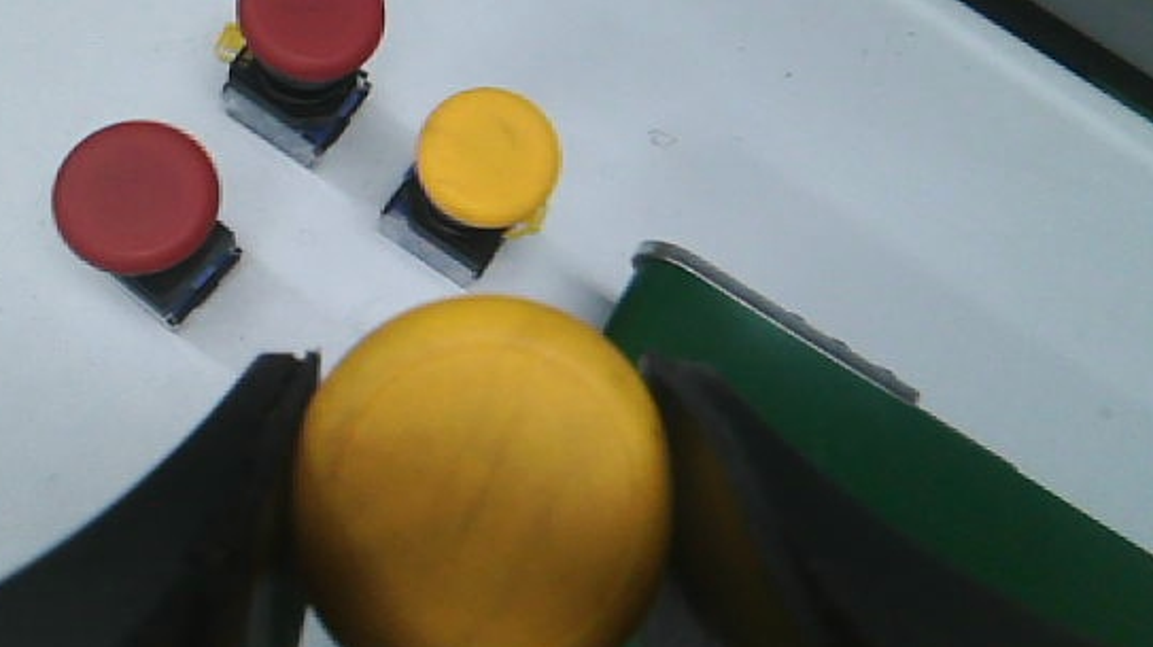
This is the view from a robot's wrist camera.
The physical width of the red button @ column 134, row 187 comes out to 3.7 cm.
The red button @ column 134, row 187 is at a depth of 24.8 cm.
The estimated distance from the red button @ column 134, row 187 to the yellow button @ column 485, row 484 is 17.1 cm.
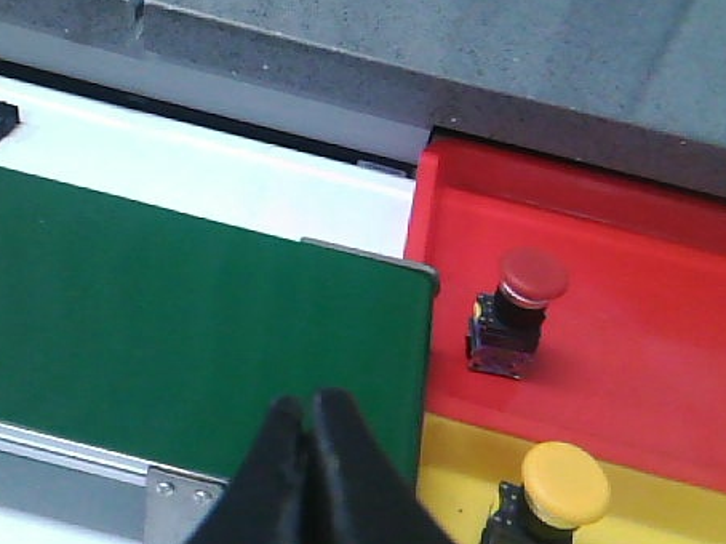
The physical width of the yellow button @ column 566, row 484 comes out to 3.6 cm.
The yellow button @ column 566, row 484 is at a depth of 33.6 cm.
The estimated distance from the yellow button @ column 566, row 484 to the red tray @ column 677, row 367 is 21.0 cm.
